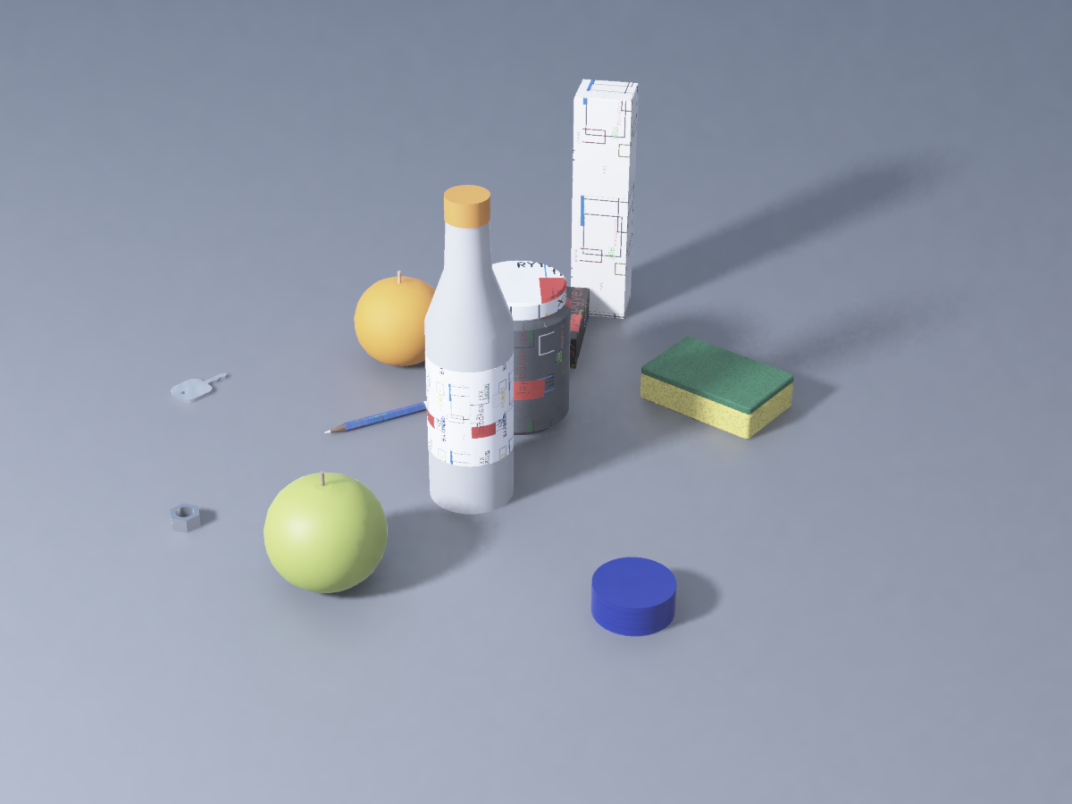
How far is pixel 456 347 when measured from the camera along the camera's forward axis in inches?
45.99

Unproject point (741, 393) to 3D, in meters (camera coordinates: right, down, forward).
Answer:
(0.155, -0.006, 1.324)

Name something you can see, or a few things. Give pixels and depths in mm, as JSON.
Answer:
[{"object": "nut", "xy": [185, 517], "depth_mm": 1213}, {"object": "cap", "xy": [633, 596], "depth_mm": 1120}]

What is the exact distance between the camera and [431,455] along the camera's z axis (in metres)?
1.231

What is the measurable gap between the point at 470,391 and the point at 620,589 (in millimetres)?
170

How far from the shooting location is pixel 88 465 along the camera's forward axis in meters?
1.286

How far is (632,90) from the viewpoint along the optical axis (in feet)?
4.591

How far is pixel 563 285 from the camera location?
1289 mm

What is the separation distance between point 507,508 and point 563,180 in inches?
22.12

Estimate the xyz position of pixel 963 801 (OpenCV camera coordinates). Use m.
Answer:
(0.242, 0.226, 0.998)

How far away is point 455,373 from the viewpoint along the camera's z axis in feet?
3.867

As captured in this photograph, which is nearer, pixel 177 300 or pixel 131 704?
pixel 131 704

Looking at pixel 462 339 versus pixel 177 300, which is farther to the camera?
pixel 177 300

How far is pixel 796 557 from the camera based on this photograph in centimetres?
119.5

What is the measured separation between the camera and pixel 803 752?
3.383 ft

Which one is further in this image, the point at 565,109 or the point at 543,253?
the point at 565,109

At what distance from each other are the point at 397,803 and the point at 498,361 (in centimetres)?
32.0

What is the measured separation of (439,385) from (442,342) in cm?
3.5
